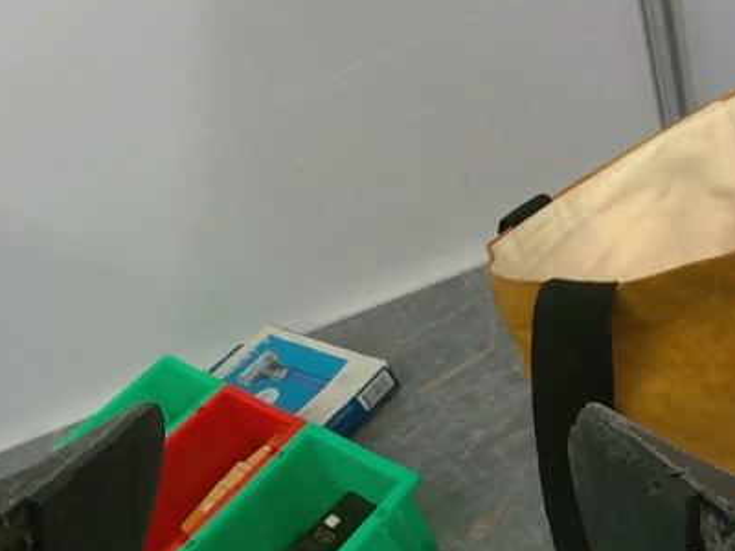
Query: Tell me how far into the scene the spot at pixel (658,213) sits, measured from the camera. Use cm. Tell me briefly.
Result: Approximately 40.0 centimetres.
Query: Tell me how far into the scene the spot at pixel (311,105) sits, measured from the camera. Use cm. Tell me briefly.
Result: Approximately 72.2 centimetres.
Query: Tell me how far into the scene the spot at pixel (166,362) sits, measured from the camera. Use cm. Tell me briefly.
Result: Approximately 70.2 centimetres.
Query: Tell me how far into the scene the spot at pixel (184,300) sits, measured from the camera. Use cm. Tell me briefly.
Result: Approximately 81.1 centimetres.
